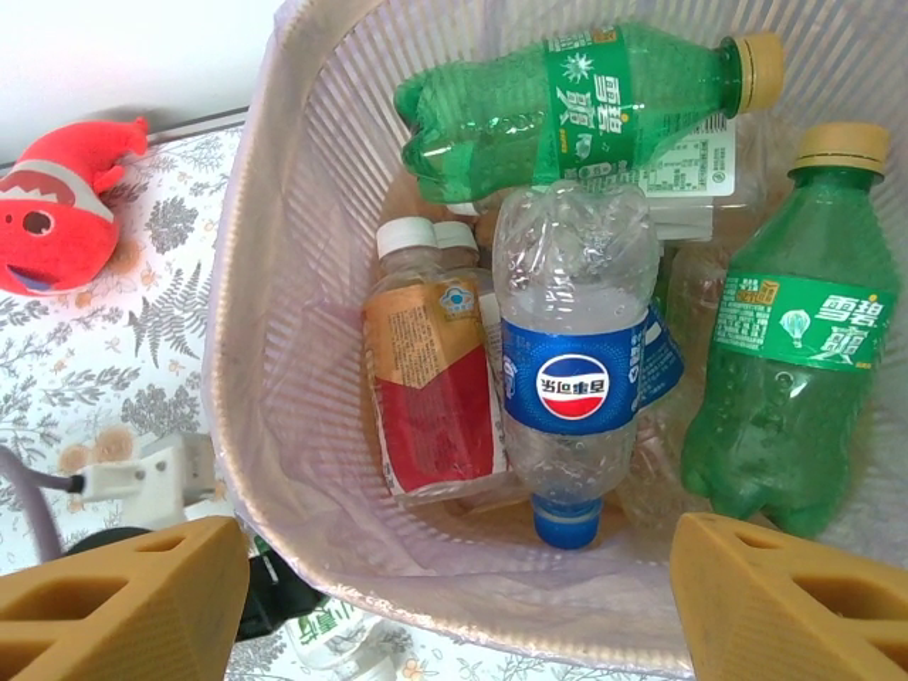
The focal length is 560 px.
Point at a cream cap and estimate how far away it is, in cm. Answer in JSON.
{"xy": [856, 145], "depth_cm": 20.2}
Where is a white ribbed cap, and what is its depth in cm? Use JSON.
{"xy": [405, 233], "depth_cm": 27.1}
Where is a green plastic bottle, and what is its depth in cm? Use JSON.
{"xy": [588, 105], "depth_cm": 22.3}
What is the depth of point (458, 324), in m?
0.247
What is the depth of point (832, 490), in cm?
21.2
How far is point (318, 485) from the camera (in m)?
0.186
